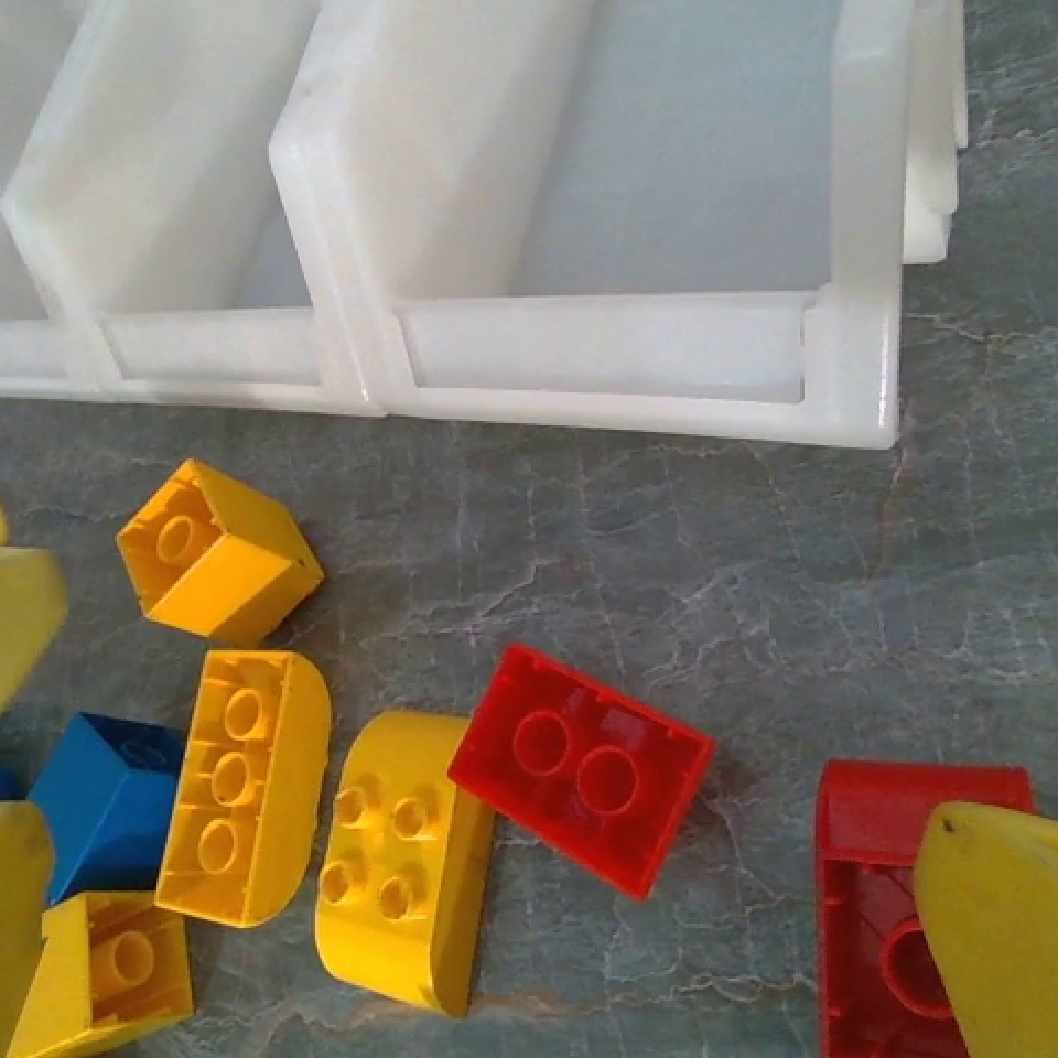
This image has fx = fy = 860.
Swiping on a touchscreen showing this image from the blue lego @ (104,792) straight over to the red lego @ (585,765), would the swipe go left or right? -> right
For someone standing behind the camera and facing the same way, is the red lego @ (585,765) to their left or right of the blue lego @ (104,792)? -> right
